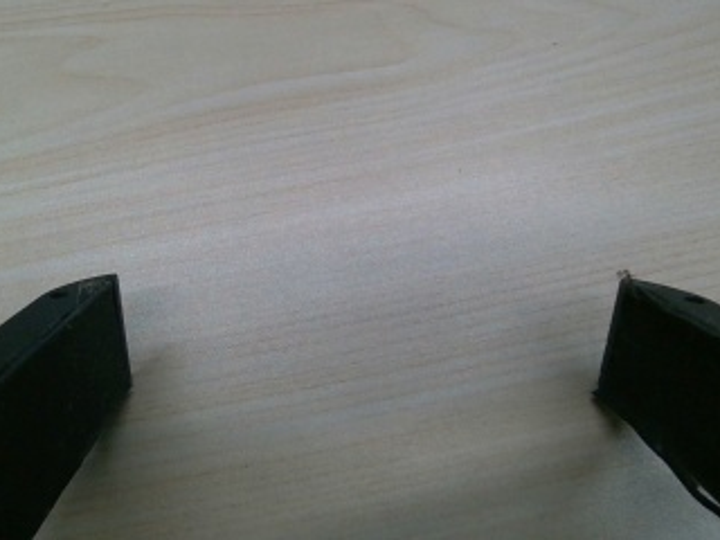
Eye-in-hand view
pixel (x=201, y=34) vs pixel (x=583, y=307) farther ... Pixel (x=201, y=34)
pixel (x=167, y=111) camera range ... 13 cm
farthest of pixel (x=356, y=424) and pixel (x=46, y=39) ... Pixel (x=46, y=39)
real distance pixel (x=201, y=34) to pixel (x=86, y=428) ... 12 cm
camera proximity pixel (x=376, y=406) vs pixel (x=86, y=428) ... Pixel (x=86, y=428)
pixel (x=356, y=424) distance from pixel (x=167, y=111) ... 10 cm
